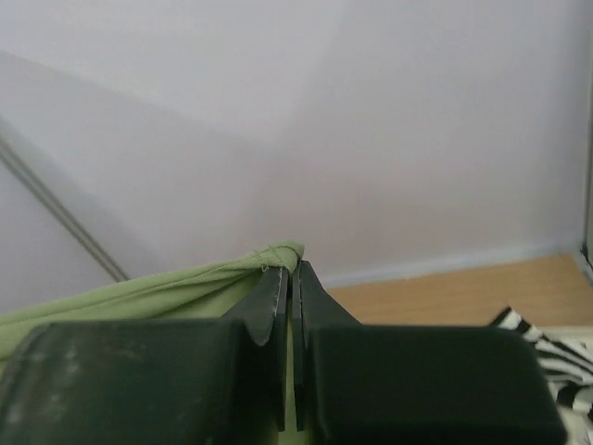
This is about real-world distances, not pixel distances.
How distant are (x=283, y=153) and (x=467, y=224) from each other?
422 millimetres

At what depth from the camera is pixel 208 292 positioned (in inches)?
6.03

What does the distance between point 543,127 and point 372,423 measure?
2.455 ft

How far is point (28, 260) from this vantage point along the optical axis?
861mm

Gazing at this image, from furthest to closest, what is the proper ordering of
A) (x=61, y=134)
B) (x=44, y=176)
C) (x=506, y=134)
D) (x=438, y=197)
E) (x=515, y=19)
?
1. (x=44, y=176)
2. (x=61, y=134)
3. (x=438, y=197)
4. (x=506, y=134)
5. (x=515, y=19)

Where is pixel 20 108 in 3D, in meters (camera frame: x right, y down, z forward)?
(-0.600, -0.247, 0.777)

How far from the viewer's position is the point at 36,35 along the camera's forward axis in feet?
2.210

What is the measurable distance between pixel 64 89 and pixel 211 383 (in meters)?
0.891

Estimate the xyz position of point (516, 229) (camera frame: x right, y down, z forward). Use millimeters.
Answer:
(463, 16, 762)

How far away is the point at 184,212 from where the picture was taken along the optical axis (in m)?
0.893

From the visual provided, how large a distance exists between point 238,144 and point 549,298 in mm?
675

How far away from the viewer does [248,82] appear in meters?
0.664

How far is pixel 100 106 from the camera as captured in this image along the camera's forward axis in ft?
2.444

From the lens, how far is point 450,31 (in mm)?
556

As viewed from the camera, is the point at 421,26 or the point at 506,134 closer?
the point at 421,26

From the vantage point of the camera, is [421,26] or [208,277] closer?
[208,277]

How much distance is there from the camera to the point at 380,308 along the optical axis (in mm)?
816

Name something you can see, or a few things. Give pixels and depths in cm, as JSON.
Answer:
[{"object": "wall", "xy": [371, 111], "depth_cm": 65.9}]
